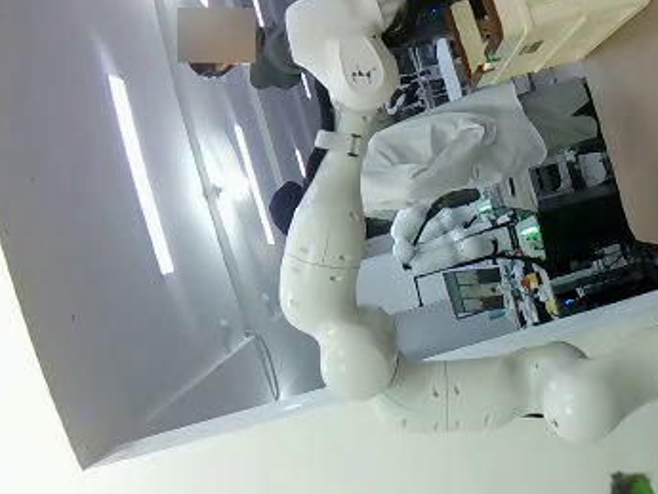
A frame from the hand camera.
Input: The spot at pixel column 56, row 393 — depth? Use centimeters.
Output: Close to 236.4 cm.
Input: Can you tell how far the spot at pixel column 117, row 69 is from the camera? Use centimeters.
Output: Somewhere near 366.5 cm.
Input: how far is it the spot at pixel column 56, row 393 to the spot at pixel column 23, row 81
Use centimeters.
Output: 131.1 cm or so.
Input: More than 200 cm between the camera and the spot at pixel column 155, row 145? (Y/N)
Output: Y
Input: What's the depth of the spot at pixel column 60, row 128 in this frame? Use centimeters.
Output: It's about 291.9 cm away.
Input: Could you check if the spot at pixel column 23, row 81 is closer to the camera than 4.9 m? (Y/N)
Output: Y
